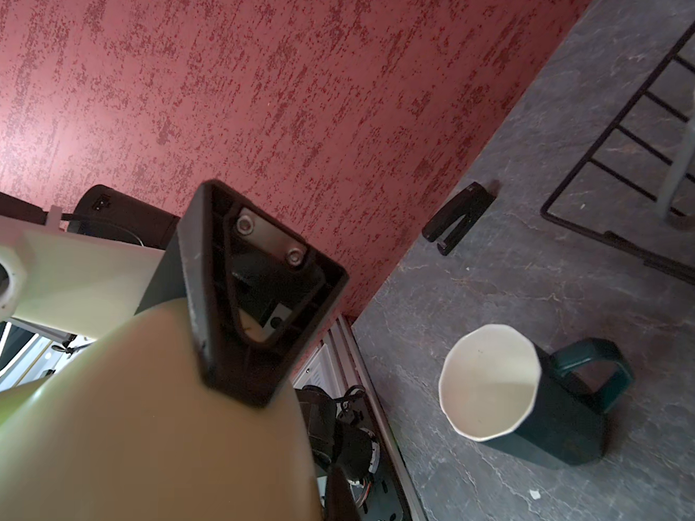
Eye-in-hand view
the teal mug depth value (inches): 9.1
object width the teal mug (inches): 3.0
